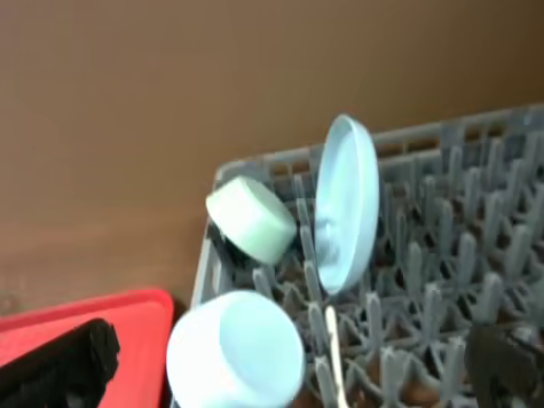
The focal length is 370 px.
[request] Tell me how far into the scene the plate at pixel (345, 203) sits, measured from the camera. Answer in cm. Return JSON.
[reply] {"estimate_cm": 43.5}
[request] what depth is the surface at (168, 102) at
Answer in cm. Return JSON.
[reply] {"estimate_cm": 54.7}
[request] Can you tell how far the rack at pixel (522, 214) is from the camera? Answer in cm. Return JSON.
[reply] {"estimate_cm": 44.7}
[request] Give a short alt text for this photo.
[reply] Pale dishes in a grey dish rack
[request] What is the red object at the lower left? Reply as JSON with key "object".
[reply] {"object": "tray"}
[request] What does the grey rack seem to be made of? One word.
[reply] Plastic
